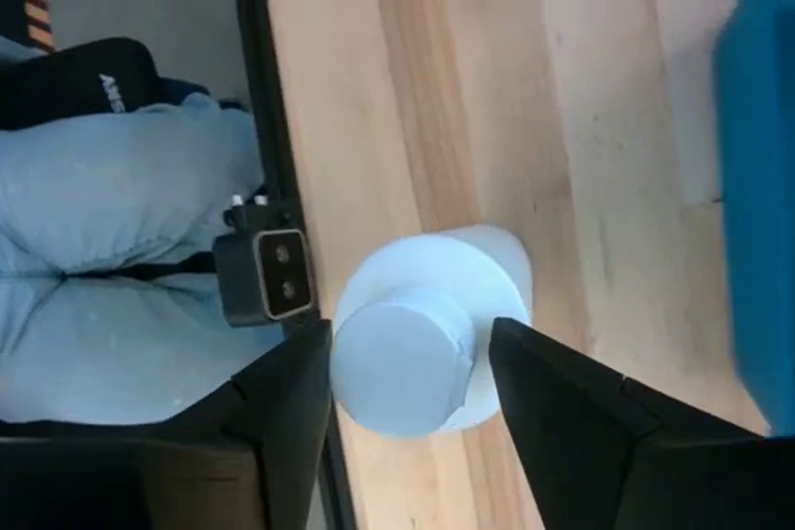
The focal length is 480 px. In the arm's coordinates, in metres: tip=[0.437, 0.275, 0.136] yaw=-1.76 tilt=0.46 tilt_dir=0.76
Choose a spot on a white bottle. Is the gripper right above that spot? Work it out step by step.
White bottle: at (426, 346)
Going straight down, the gripper lands at: (424, 343)
Error right in the image ≈ 0.005 m
Error up in the image ≈ 0.003 m
Image right, in the arm's axes = (cos(yaw), sin(yaw)) = (cos(-1.76), sin(-1.76)) = (-0.188, -0.982)
Image up, in the arm's axes = (-sin(yaw), cos(yaw)) = (0.982, -0.188)
Move = error right · image right + error up · image up = 0.005 · (-0.188, -0.982) + 0.003 · (0.982, -0.188) = (0.002, -0.005) m
Target = tip + move = (0.437, 0.275) + (0.002, -0.005) = (0.439, 0.270) m
Length of the move = √(0.002² + (-0.005)²) = 0.005 m
Lined up (within 0.02 m)? 0.005 < 0.02, so yes
